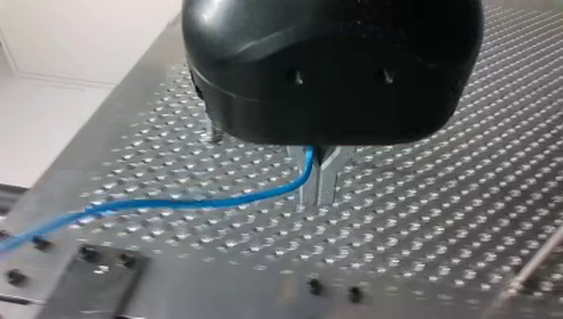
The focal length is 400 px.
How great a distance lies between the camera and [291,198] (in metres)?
0.362

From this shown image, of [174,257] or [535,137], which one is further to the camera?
[535,137]

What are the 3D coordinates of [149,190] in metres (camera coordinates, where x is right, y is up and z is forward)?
(-0.120, -0.020, 0.357)

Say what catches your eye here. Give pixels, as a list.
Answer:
- blue cable (201, 204)

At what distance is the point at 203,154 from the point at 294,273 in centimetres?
15.6

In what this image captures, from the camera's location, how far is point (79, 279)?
287 mm

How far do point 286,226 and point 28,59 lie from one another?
1.637 metres

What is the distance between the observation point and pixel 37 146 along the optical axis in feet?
4.552

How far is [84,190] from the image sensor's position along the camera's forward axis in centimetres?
35.3

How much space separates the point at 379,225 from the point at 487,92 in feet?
0.939

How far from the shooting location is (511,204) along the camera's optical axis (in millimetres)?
374

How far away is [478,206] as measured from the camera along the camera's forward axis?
1.210ft

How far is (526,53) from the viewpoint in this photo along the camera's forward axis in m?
0.603

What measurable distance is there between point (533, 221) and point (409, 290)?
0.489 feet

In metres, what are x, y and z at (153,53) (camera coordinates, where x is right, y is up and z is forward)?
(-0.173, 0.151, 0.533)

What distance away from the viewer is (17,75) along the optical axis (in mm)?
1617

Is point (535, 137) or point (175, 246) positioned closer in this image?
point (175, 246)

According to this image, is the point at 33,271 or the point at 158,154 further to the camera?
the point at 158,154
